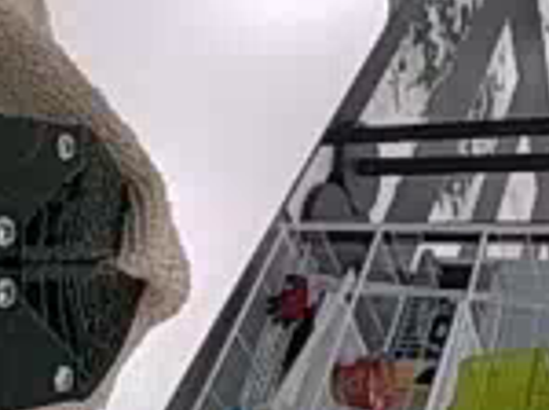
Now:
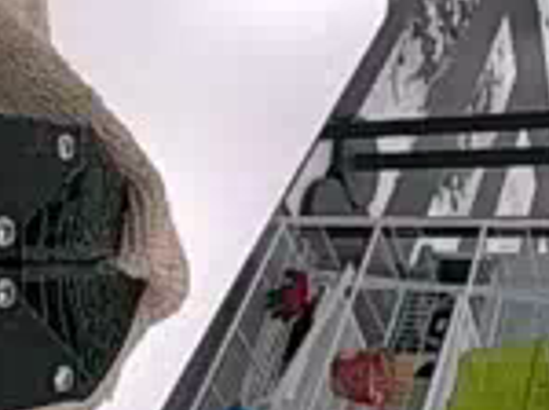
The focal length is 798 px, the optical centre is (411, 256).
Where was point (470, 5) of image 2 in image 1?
[471, 11]
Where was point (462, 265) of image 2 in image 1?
[464, 271]
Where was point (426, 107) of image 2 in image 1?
[427, 113]
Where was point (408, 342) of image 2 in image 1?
[408, 348]
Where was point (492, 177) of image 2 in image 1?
[493, 183]
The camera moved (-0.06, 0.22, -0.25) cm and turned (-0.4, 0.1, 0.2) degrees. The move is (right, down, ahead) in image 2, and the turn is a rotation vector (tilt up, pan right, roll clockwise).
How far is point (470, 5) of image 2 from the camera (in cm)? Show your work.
Match in image 1: (471, 11)
Lens distortion: small
With the camera's turn undone = (471, 11) rotated by (0.4, -0.1, -0.2) degrees = (469, 5)
Shift in x = 469 - 470 = -1 px, too small to triangulate
Depth by eye ~ 401.4 cm
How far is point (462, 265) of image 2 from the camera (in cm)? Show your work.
Match in image 1: (464, 271)
Lens distortion: small
With the camera's turn undone = (464, 271) rotated by (0.4, -0.1, -0.2) degrees = (463, 265)
Shift in x = 463 - 462 = 1 px, too small to triangulate
Depth by eye ~ 284.4 cm
